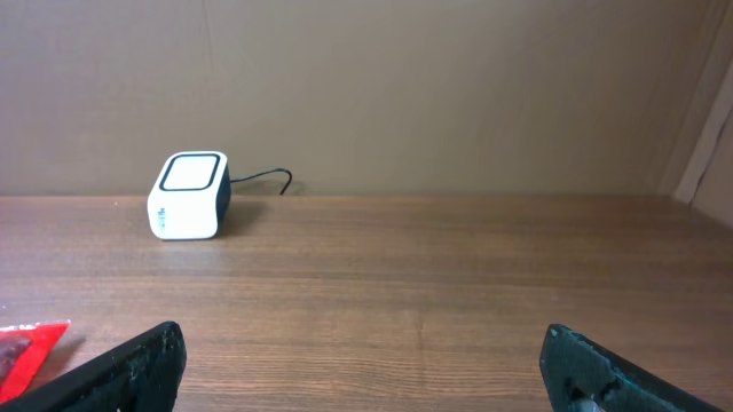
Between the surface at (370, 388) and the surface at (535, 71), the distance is 502 millimeters.
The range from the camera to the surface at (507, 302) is 381 millimeters.
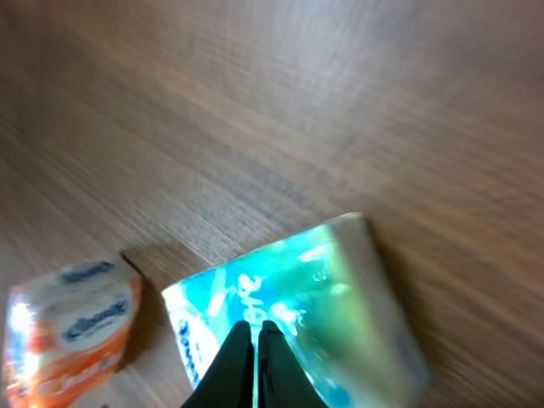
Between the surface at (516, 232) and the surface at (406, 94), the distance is 45 millimeters.
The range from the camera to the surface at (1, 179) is 234 millimeters.
